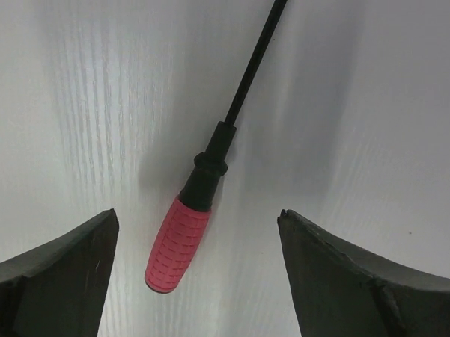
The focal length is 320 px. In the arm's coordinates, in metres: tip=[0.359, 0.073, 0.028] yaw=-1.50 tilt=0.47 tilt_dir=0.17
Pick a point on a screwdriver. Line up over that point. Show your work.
Screwdriver: pixel (183, 224)
Spot straight below the gripper: (198, 212)
Error right in the picture ≈ -0.006 m
Error up in the picture ≈ -0.006 m
Picture right, in the arm's axes = (cos(yaw), sin(yaw)) = (cos(-1.50), sin(-1.50)) = (0.071, -0.997)
Picture up, in the arm's axes = (-sin(yaw), cos(yaw)) = (0.997, 0.071)
Move = error right · picture right + error up · picture up = -0.006 · (0.071, -0.997) + (-0.006) · (0.997, 0.071) = (-0.006, 0.006) m
Target = tip + move = (0.359, 0.073) + (-0.006, 0.006) = (0.353, 0.079) m
Distance to move = √((-0.006)² + 0.006²) = 0.008 m
Lined up before moving (within 0.02 m)? 0.008 < 0.02, so yes
